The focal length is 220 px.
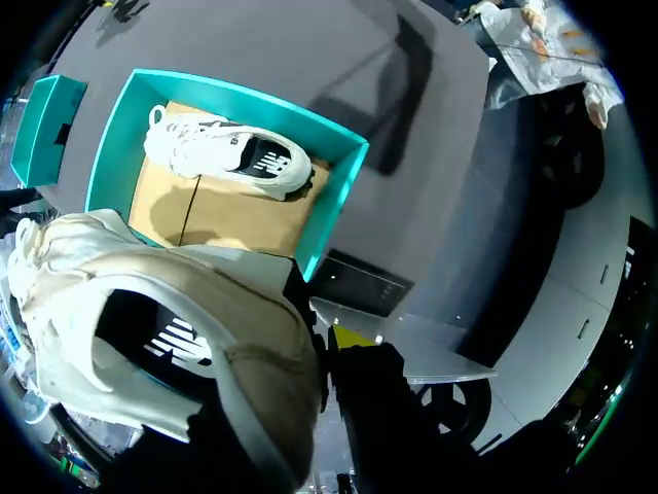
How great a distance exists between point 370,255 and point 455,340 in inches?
77.54

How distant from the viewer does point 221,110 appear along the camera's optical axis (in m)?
0.272

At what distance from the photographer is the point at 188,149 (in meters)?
0.238

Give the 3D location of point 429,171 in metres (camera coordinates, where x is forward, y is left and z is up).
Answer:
(0.397, -0.224, 0.157)

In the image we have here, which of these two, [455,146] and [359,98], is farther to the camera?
[455,146]

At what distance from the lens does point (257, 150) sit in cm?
29.5

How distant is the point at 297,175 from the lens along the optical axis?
0.825 ft

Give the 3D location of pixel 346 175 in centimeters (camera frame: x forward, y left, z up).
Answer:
(24.9, -3.0, 8.5)

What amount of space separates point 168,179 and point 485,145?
194.9 cm

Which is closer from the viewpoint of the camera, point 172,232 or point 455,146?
point 172,232

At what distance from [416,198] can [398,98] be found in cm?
21.4

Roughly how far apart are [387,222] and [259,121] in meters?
0.294

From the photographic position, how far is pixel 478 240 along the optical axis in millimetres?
1416

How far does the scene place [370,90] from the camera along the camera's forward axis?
33.6 cm

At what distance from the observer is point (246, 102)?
0.720 ft

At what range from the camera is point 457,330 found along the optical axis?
5.424 feet

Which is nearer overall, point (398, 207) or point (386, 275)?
point (398, 207)
